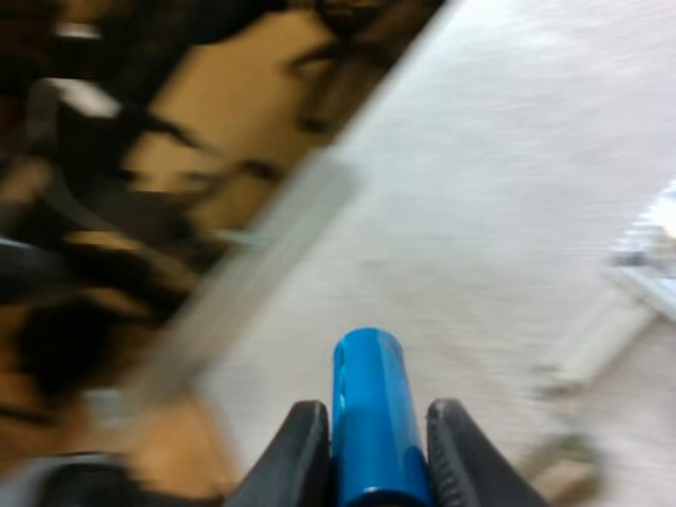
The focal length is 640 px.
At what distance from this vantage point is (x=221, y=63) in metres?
2.341

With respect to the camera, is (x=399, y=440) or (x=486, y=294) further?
(x=486, y=294)

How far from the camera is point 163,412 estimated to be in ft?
2.129

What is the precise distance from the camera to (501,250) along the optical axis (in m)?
0.469

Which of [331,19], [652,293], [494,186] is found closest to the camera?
[652,293]

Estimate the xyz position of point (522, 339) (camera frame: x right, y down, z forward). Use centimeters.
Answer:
(11.7, 5.1, 42.8)

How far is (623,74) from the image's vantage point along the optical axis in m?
0.465

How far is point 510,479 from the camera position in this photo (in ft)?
0.264

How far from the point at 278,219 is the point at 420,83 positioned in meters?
0.191

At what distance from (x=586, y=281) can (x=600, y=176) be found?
0.077 metres

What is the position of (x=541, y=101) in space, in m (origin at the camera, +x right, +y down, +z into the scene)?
(0.152, -0.126, 0.504)

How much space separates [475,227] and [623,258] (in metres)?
0.153

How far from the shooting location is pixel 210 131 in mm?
2236

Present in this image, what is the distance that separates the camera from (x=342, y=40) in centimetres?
198.1

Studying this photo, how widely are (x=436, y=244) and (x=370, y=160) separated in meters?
0.139

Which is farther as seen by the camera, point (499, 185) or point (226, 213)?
point (226, 213)

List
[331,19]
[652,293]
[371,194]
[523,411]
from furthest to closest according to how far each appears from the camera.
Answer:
[331,19] > [371,194] > [523,411] > [652,293]

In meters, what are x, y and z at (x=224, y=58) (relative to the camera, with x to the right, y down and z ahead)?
(-0.439, -0.741, 2.338)

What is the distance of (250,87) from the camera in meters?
2.195

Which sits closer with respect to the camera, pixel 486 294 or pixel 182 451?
pixel 486 294

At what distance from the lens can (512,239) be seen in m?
0.466

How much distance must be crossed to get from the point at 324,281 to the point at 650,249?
0.298 metres

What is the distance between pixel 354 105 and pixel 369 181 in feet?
4.225
